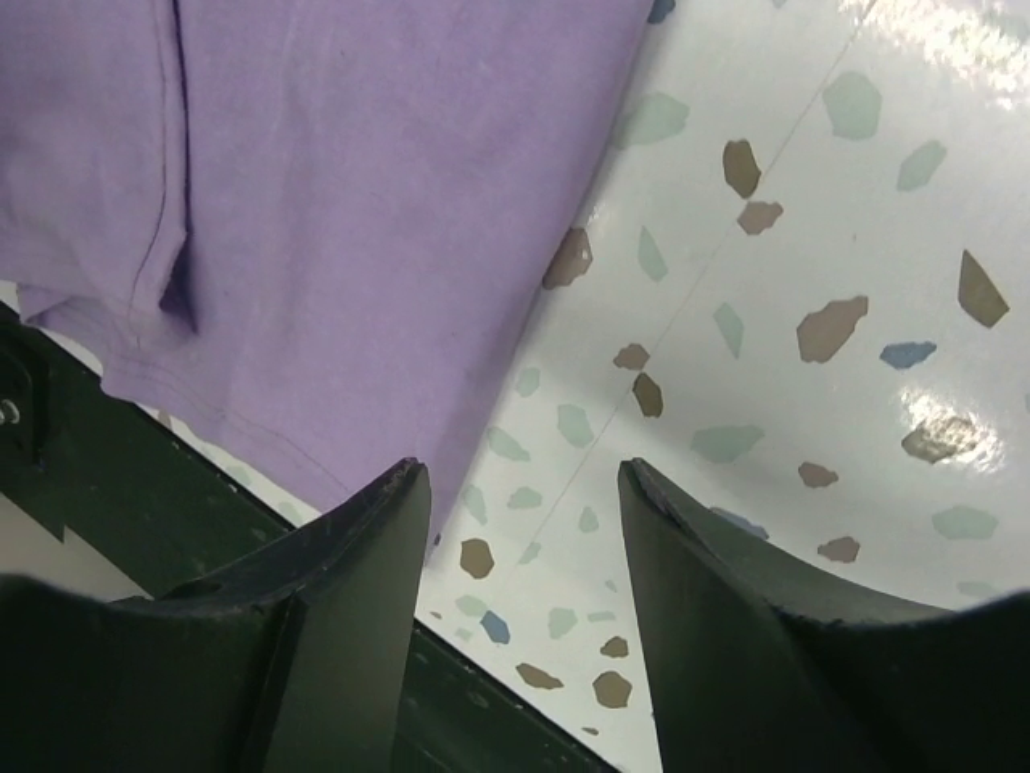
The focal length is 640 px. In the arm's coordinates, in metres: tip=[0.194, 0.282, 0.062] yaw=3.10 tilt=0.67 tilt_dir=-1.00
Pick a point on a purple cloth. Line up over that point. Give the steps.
Purple cloth: at (388, 165)
Where the gripper would land: (594, 401)
Error right in the picture ≈ -0.068 m
Error up in the picture ≈ 0.068 m
Picture right, in the arm's axes = (cos(yaw), sin(yaw)) = (cos(3.10), sin(3.10)) = (-0.999, 0.042)
Picture up, in the arm's axes = (-sin(yaw), cos(yaw)) = (-0.042, -0.999)
Move = error right × picture right + error up × picture up = -0.068 × (-0.999, 0.042) + 0.068 × (-0.042, -0.999) = (0.065, -0.071) m
Goal = tip + move = (0.194, 0.282) + (0.065, -0.071) = (0.259, 0.211) m
Length of the move = √(0.065² + (-0.071)²) = 0.096 m
Lined up before moving (within 0.02 m)? 0.096 ≥ 0.02, so no
